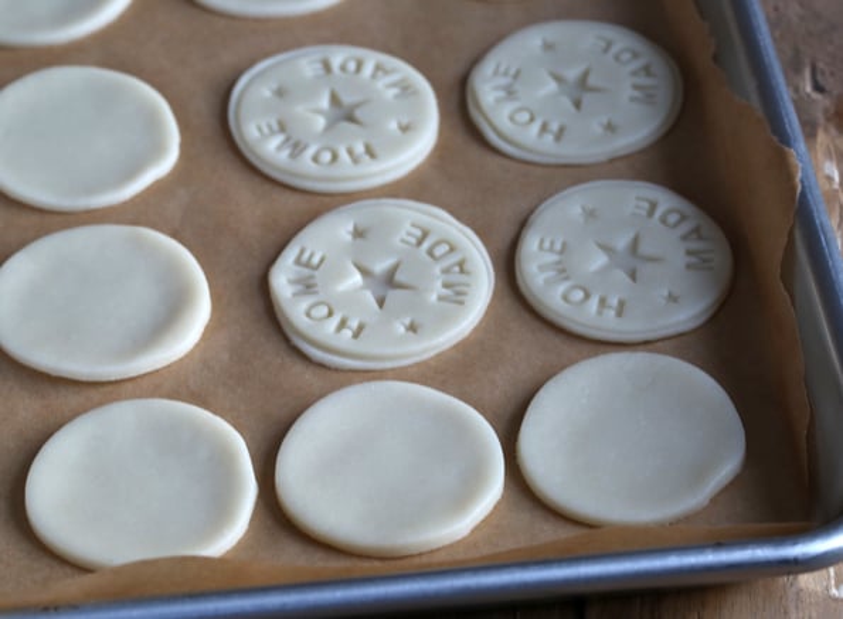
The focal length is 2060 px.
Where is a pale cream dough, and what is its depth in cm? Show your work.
Location: (142, 485)
Edge pixels: (26, 496), (252, 473)
Size in pixels = √((252 - 26)² + (496 - 473)²) = 227 px
True size ≈ 6.4 cm
Distance = focal length · true size / size in pixels = 2060 · 6.4 / 227 = 58.1 cm
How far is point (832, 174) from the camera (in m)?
0.68
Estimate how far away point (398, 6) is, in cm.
72.3
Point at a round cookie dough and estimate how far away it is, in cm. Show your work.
Location: (631, 441)
Edge pixels: (517, 446), (741, 432)
Size in pixels = √((741 - 517)² + (446 - 432)²) = 224 px
True size ≈ 6.3 cm
Distance = focal length · true size / size in pixels = 2060 · 6.3 / 224 = 57.9 cm
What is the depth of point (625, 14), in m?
0.72
